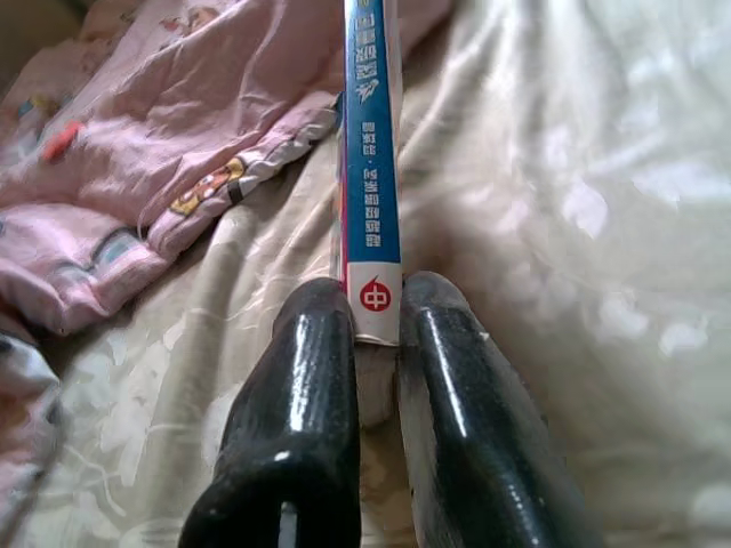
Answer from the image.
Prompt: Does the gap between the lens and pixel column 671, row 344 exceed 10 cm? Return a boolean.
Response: True

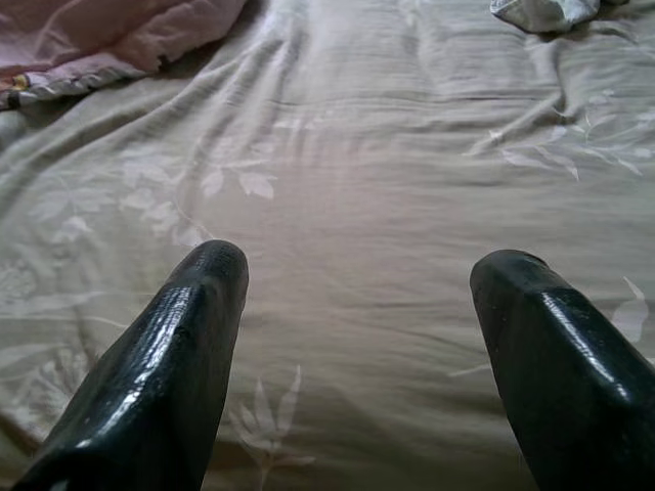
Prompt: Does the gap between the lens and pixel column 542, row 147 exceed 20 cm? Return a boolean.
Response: True

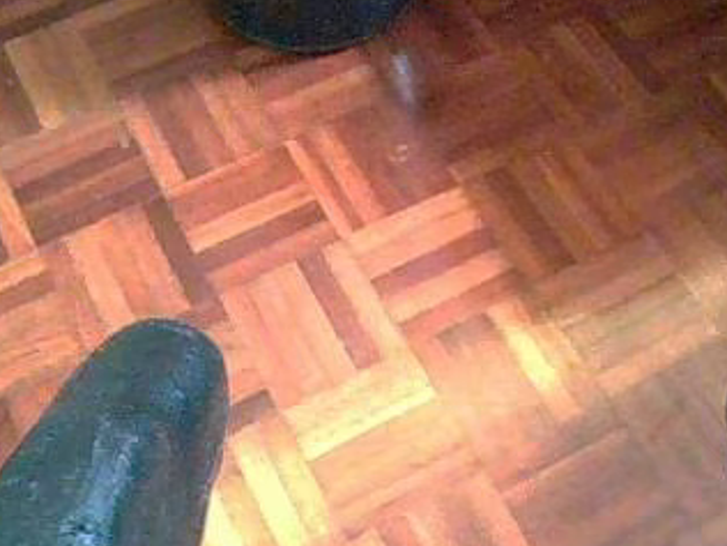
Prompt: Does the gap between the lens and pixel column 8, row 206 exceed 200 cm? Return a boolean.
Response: False

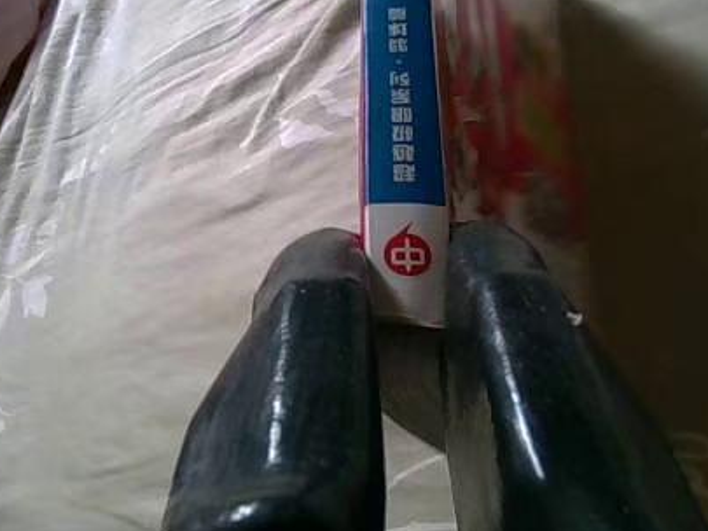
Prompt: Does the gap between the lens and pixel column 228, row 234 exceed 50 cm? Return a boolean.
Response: False

